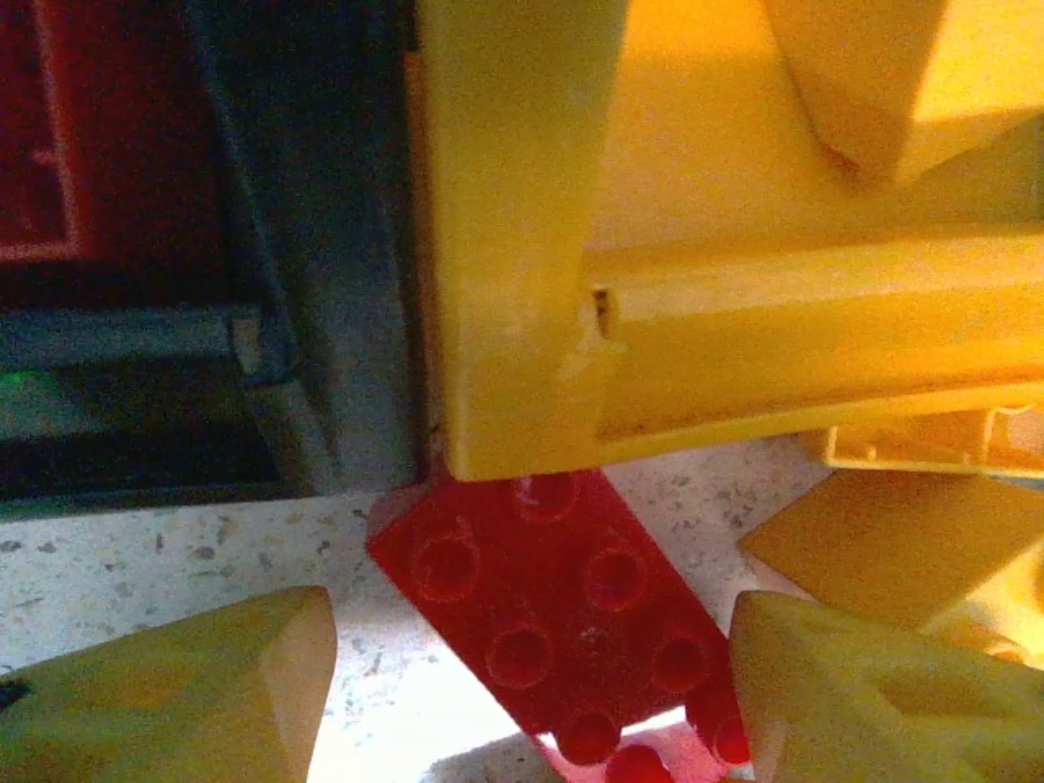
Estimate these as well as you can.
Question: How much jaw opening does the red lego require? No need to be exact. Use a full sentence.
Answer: The physical width of the red lego comes out to 30 mm.

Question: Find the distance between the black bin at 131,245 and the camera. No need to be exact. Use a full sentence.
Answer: The black bin at 131,245 lies at roughly 57 mm from the camera.

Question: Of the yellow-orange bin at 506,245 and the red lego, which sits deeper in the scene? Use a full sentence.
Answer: Measured from the camera, the farther of the yellow-orange bin at 506,245 and the red lego is the red lego.

